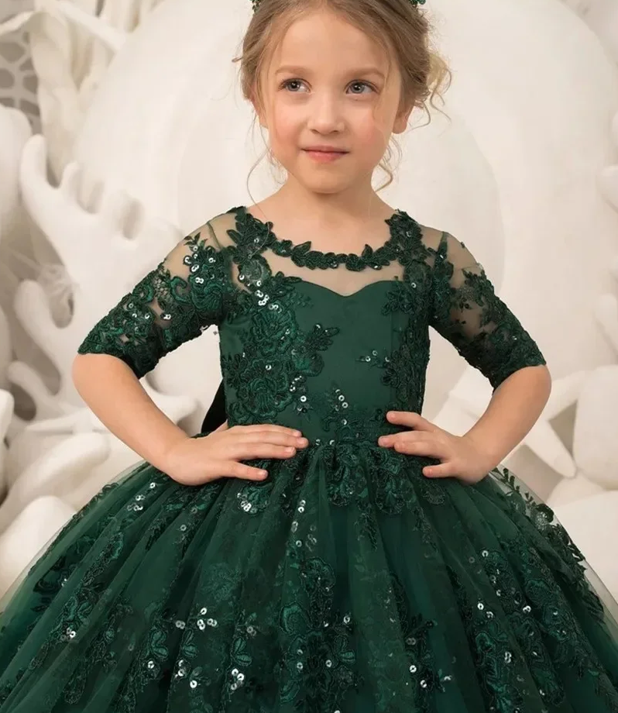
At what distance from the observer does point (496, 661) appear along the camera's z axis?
100 centimetres

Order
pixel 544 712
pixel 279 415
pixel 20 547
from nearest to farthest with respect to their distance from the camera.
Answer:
1. pixel 544 712
2. pixel 279 415
3. pixel 20 547

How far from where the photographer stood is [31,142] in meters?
2.18

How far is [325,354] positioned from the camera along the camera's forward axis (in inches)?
46.7

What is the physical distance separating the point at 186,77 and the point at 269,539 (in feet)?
4.21

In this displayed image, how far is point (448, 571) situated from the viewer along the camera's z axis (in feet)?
3.48

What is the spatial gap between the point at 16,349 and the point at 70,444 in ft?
1.68

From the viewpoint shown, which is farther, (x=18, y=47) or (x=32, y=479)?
(x=18, y=47)

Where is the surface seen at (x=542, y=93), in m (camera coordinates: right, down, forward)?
(0.45, -0.51, 2.00)

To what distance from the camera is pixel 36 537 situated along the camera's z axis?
75.5 inches

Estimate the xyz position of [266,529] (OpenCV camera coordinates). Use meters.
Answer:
(-0.04, 0.18, 1.06)

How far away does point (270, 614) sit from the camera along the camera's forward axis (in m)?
1.00

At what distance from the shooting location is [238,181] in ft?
6.63

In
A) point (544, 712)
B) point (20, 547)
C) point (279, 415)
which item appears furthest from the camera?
point (20, 547)

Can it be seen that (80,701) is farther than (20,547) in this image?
No

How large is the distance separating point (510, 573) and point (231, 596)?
309 millimetres

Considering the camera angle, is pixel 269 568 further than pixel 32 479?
No

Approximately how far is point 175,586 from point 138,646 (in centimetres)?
7

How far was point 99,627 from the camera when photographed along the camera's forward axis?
1067 millimetres

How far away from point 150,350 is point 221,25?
103cm

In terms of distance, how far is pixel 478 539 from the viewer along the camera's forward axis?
1130 millimetres

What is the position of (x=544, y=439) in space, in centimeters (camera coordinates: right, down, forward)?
(45, 16, 197)

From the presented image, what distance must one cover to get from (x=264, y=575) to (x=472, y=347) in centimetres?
47
